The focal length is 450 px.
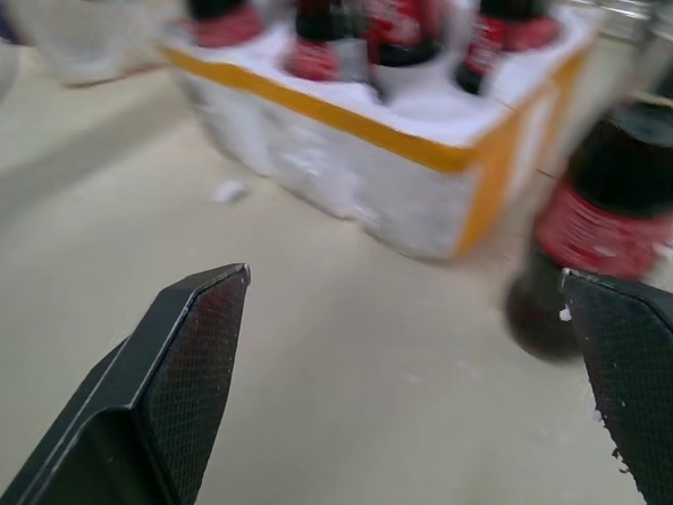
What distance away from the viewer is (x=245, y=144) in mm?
327

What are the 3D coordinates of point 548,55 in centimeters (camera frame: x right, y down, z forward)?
(12.1, -11.2, 25.1)

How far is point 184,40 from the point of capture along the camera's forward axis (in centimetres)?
30.0

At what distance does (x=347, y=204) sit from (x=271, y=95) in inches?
3.22

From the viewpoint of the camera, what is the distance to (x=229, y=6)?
11.18 inches

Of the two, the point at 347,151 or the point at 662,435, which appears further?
the point at 347,151

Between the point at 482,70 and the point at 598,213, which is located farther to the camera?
the point at 482,70

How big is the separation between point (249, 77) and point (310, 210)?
102 millimetres

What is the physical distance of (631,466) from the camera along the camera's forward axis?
74 mm

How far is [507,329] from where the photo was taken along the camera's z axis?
25.6 centimetres

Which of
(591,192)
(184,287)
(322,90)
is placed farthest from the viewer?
(322,90)

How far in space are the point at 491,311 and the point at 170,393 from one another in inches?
9.17

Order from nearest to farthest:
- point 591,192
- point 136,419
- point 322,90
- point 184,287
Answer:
1. point 136,419
2. point 184,287
3. point 591,192
4. point 322,90

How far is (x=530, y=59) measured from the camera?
249mm

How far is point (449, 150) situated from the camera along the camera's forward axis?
0.670ft

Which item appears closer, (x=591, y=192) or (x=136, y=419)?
(x=136, y=419)

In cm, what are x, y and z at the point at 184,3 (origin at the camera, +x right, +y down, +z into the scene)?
(-10.0, -16.4, 29.3)

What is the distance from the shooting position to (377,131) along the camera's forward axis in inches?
8.88

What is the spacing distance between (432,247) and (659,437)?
0.202m

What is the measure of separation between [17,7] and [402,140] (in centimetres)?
43.0

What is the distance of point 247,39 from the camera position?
293 mm

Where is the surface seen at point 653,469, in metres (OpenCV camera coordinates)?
(0.050, 0.034, 0.068)

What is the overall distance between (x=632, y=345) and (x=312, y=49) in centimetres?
23.2
